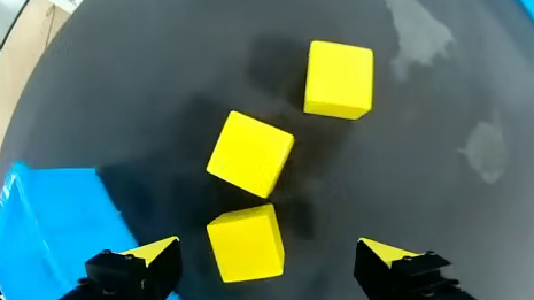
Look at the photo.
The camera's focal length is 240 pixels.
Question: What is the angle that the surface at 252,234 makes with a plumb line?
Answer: 85 degrees

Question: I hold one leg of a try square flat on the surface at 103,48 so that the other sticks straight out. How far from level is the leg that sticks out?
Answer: 90 degrees

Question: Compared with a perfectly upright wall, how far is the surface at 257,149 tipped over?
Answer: 88 degrees

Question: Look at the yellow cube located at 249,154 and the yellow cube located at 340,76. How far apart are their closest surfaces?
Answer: 1.6 cm

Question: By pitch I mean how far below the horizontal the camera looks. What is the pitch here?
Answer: 83 degrees

